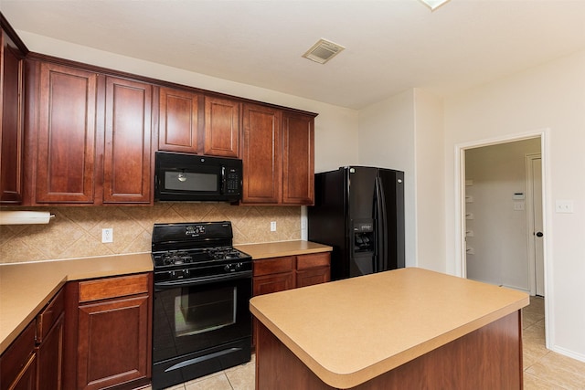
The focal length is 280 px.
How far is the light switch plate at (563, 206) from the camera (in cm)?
251.6
